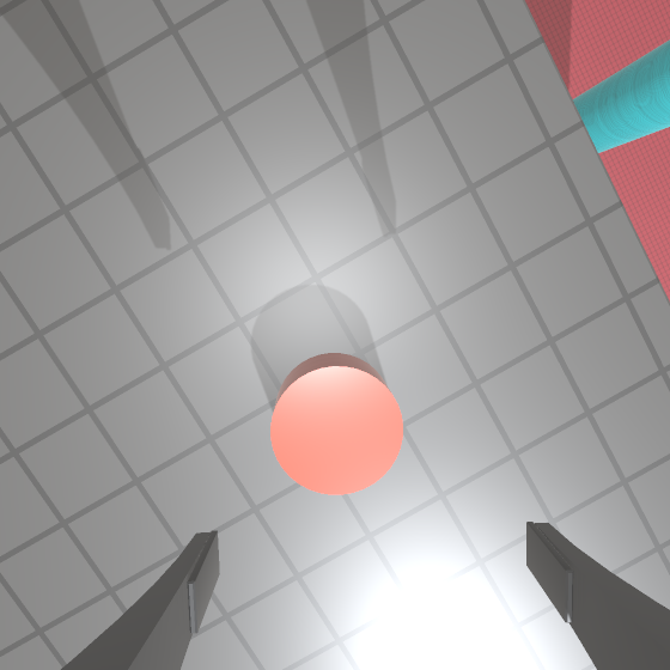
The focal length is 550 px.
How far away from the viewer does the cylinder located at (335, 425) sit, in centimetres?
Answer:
23 cm.
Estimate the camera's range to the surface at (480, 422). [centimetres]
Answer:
I'd estimate 26 cm.
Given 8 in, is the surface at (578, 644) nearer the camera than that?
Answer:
no
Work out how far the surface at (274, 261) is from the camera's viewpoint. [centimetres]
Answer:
It's 25 cm away.
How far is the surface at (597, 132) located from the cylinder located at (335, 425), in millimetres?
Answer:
Estimated: 704 mm.
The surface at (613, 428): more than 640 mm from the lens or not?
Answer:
no
